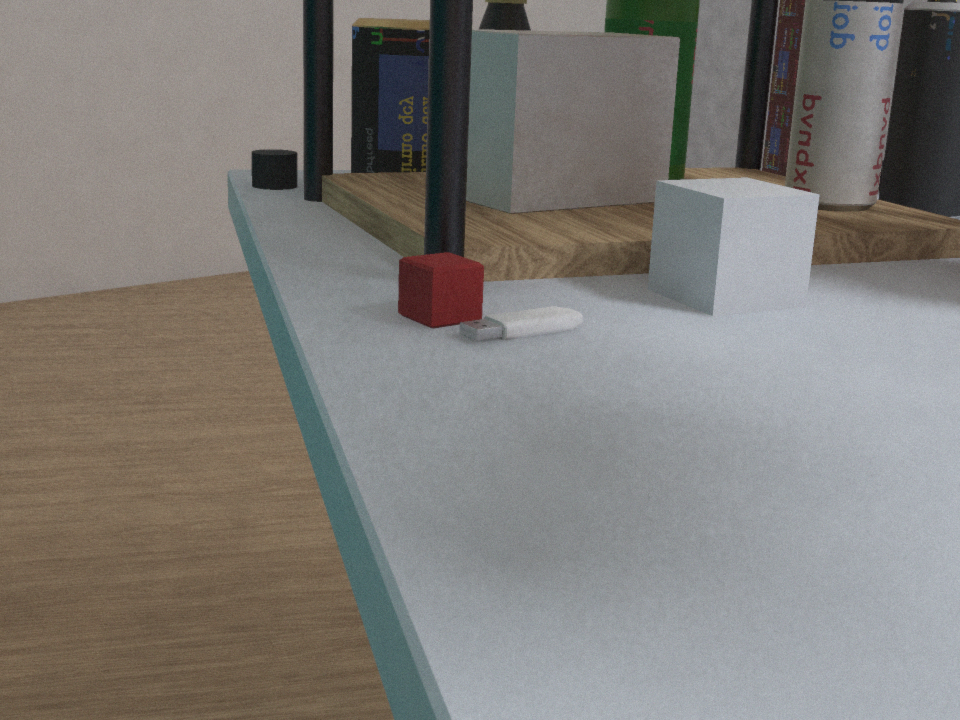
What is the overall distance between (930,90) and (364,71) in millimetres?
355

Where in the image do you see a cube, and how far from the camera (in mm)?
(732,244), 501 mm

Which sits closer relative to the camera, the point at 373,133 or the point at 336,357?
the point at 336,357

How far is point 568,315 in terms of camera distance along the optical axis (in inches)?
18.57

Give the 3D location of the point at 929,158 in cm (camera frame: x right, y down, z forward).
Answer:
(28.0, -12.5, 74.3)

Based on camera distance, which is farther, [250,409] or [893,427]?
[250,409]

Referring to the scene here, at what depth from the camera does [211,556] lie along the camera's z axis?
168.6 cm

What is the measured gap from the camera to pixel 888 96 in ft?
2.210

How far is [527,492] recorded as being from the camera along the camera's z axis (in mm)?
317

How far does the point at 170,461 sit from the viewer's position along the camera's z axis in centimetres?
201.9

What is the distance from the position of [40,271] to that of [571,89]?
8.690 ft

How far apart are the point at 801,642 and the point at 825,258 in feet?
1.327

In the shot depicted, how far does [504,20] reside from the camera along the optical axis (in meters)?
0.843

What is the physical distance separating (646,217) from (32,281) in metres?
2.664

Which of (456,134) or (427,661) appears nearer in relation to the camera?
(427,661)

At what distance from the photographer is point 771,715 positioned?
0.221 metres

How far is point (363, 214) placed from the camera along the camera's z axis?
0.661 metres

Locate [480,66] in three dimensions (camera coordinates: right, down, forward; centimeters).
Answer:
(0.0, -15.7, 63.9)

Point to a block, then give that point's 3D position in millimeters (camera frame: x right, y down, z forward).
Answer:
(440, 289), at (-15, -28, 466)
